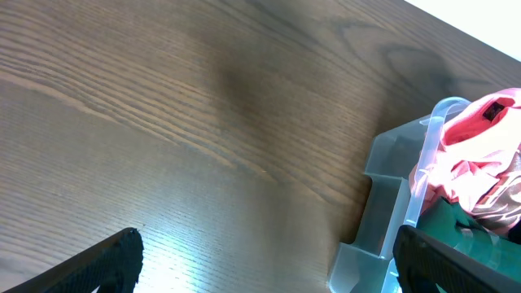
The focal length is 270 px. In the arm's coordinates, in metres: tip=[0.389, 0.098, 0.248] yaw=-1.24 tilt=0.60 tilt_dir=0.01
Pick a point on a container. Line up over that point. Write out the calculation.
Container: pixel (364, 273)
Where the gripper would land: (219, 194)
Error right in the image ≈ 0.168 m
Error up in the image ≈ -0.088 m
Image right, in the arm's axes = (cos(yaw), sin(yaw)) = (cos(-1.24), sin(-1.24)) = (0.325, -0.946)
Image up, in the arm's axes = (-sin(yaw), cos(yaw)) = (0.946, 0.325)
Move = error right × image right + error up × image up = 0.168 × (0.325, -0.946) + (-0.088) × (0.946, 0.325) = (-0.029, -0.188) m
Goal = tip + move = (0.389, 0.098) + (-0.029, -0.188) = (0.360, -0.090) m
Distance to move = √((-0.029)² + (-0.188)²) = 0.190 m
Lined up before moving (within 0.02 m)? 0.190 ≥ 0.02, so no
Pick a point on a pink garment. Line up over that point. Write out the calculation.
Pink garment: pixel (480, 142)
Where the gripper would land: (219, 194)
Error right in the image ≈ 0.230 m
Error up in the image ≈ 0.056 m
Image right, in the arm's axes = (cos(yaw), sin(yaw)) = (cos(-1.24), sin(-1.24)) = (0.325, -0.946)
Image up, in the arm's axes = (-sin(yaw), cos(yaw)) = (0.946, 0.325)
Move = error right × image right + error up × image up = 0.230 × (0.325, -0.946) + 0.056 × (0.946, 0.325) = (0.128, -0.199) m
Goal = tip + move = (0.389, 0.098) + (0.128, -0.199) = (0.517, -0.101) m
Distance to move = √(0.128² + (-0.199)²) = 0.237 m
Lined up before moving (within 0.02 m)? 0.237 ≥ 0.02, so no
